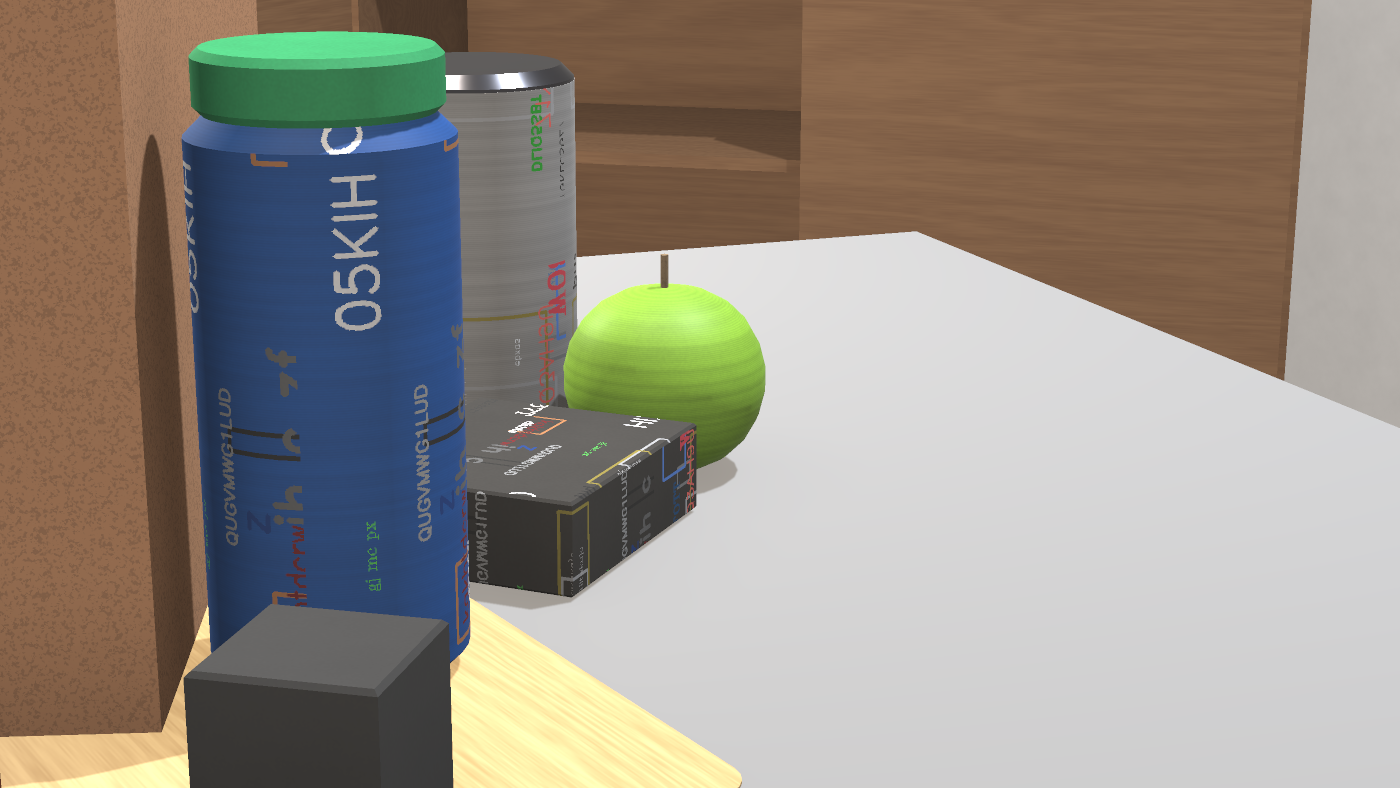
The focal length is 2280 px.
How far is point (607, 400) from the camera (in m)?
0.68
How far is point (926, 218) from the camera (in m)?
1.81
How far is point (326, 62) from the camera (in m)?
0.49
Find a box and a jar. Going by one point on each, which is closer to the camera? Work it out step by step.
Box: pixel (569, 491), depth ≈ 60.1 cm
Jar: pixel (328, 327), depth ≈ 50.1 cm
Depths: 50.1 < 60.1
Answer: jar
